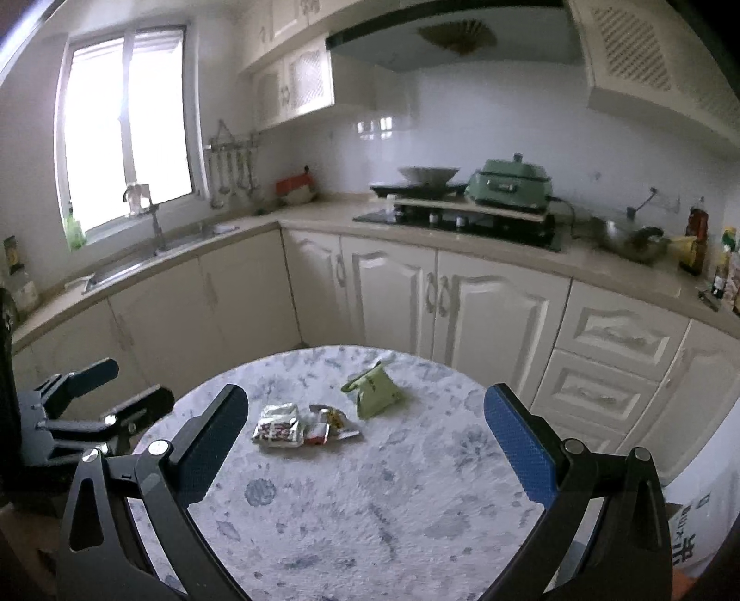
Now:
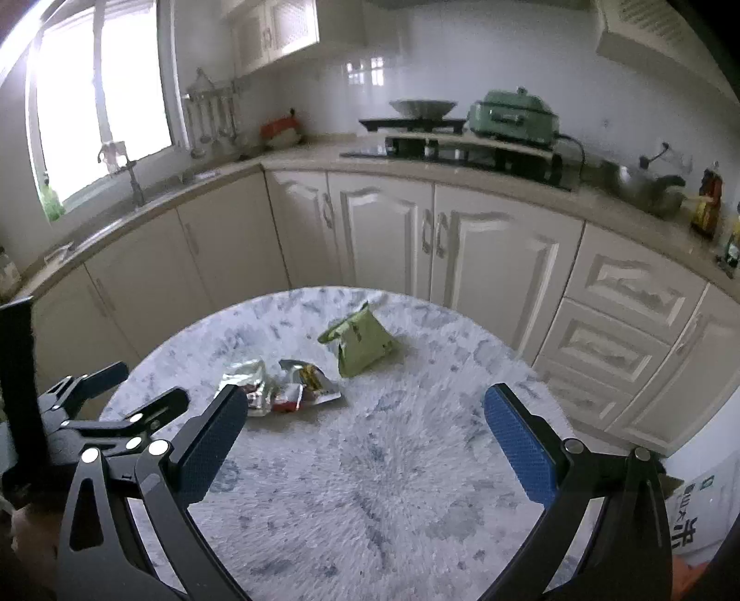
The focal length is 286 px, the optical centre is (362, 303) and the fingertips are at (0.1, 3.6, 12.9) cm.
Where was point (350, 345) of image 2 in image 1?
[367, 394]
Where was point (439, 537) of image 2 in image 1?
[434, 537]
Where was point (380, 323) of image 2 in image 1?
[390, 377]
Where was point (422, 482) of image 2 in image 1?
[422, 496]
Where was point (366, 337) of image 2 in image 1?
[379, 388]
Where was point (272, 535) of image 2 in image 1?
[303, 537]
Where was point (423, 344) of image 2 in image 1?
[424, 394]
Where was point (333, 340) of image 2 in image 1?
[353, 390]
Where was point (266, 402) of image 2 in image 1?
[300, 436]
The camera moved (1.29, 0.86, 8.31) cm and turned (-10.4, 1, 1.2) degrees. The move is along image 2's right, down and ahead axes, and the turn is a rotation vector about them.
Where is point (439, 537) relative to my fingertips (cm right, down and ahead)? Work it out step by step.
In image 1: (434, 537)
Lens distortion: too large to triangulate
Estimated depth ≈ 15.1 cm
Right of the camera ≈ 5.6 cm
Down from the camera ≈ 17.2 cm
Offset = (right, down, depth) − fingertips = (5.6, 17.2, 15.1) − (0.1, 3.6, 12.9) = (5.5, 13.6, 2.2) cm
Between the fingers? no
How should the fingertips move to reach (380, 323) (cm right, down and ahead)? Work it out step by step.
In image 1: (390, 377)
Lens distortion: small
Corrected for the turn = (390, 377) rotated by (10.4, -1, -1.2) degrees = (385, 323)
Parallax in x = 385 − 380 = 5 px, too small to triangulate
Estimated depth ≈ 30.9 cm
Right of the camera = (x − centre x) × depth / focal length = (380 − 362) × 30.9 / 286 = 1.9 cm
Down from the camera = (y − centre y) × depth / focal length = (323 − 303) × 30.9 / 286 = 2.2 cm
Offset = (right, down, depth) − fingertips = (1.9, 2.2, 30.9) − (0.1, 3.6, 12.9) = (1.8, -1.4, 18.0) cm
Between the fingers? no
